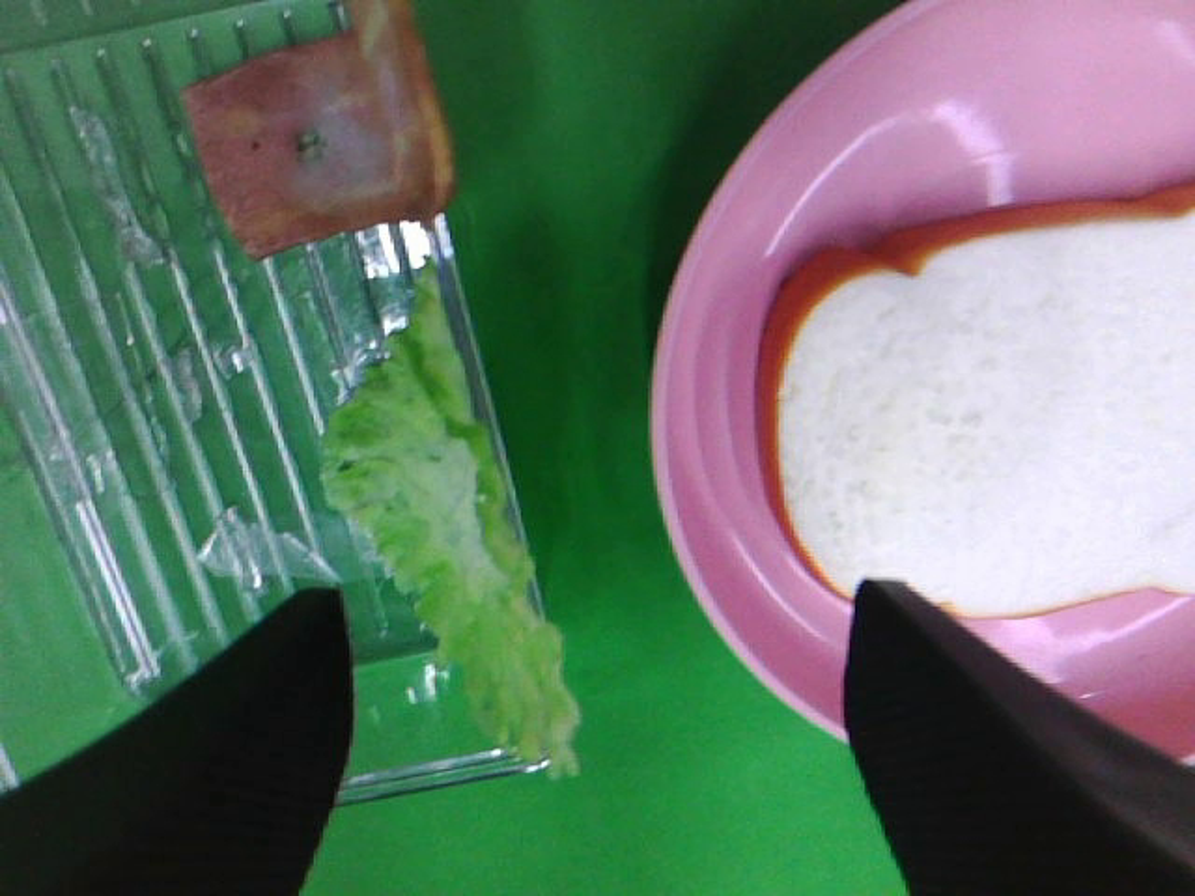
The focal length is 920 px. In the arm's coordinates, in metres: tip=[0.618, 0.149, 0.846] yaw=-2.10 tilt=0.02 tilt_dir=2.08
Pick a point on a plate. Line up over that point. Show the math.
Plate: at (960, 107)
Where the gripper would land: (590, 353)
Offset right in the picture ≈ 0.083 m
Offset up in the picture ≈ 0.062 m
Picture right, in the arm's axes = (cos(yaw), sin(yaw)) = (cos(-2.10), sin(-2.10)) = (-0.505, -0.863)
Picture up, in the arm's axes = (-sin(yaw), cos(yaw)) = (0.863, -0.505)
Move = offset right × picture right + offset up × picture up = 0.083 × (-0.505, -0.863) + 0.062 × (0.863, -0.505) = (0.012, -0.103) m
New position = tip + move = (0.618, 0.149) + (0.012, -0.103) = (0.630, 0.046) m
Distance to move = √(0.012² + (-0.103)²) = 0.104 m
Lined up already (within 0.02 m)? 0.104 ≥ 0.02, so no
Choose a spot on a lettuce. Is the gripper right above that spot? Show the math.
Lettuce: at (413, 471)
Where the gripper would land: (590, 353)
Offset right in the picture ≈ -0.045 m
Offset up in the picture ≈ -0.030 m
Picture right, in the arm's axes = (cos(yaw), sin(yaw)) = (cos(-2.10), sin(-2.10)) = (-0.505, -0.863)
Picture up, in the arm's axes = (-sin(yaw), cos(yaw)) = (0.863, -0.505)
Move = offset right × picture right + offset up × picture up = -0.045 × (-0.505, -0.863) + (-0.030) × (0.863, -0.505) = (-0.003, 0.054) m
New position = tip + move = (0.618, 0.149) + (-0.003, 0.054) = (0.615, 0.203) m
Distance to move = √((-0.003)² + 0.054²) = 0.054 m
Lined up (within 0.02 m)? 0.054 ≥ 0.02, so no
